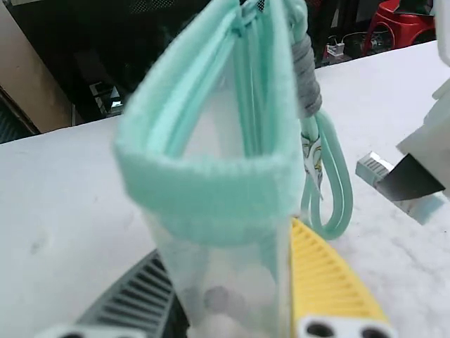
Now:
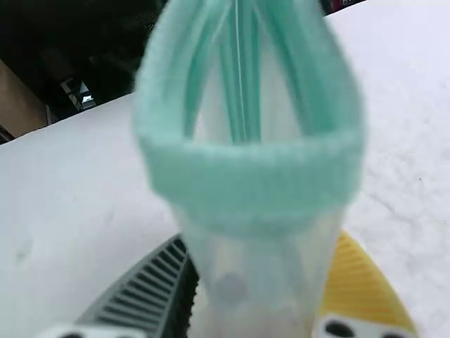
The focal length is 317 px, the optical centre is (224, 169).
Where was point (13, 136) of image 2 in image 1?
[38, 131]
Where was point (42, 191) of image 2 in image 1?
[64, 187]
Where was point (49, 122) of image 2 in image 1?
[73, 121]
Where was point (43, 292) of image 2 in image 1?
[52, 288]
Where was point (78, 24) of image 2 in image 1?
[120, 33]
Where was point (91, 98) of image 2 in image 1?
[119, 103]
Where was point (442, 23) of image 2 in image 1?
out of view
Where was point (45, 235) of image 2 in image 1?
[61, 231]
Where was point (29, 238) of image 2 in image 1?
[45, 231]
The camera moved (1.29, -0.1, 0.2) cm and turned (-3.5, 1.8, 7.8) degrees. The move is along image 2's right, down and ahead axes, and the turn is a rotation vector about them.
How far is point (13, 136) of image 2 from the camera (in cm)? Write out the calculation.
In image 1: (38, 131)
Lens distortion: small
With the camera's turn undone = (38, 131) rotated by (3.5, -1.8, -7.8) degrees = (18, 137)
Shift in x = 18 - 13 = 5 px, too small to triangulate
Estimated depth ~ 91.8 cm
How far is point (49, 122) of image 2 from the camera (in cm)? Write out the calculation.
In image 1: (73, 121)
Lens distortion: small
With the camera's turn undone = (73, 121) rotated by (3.5, -1.8, -7.8) degrees = (53, 122)
Shift in x = 53 - 49 = 4 px, too small to triangulate
Estimated depth ~ 123.7 cm
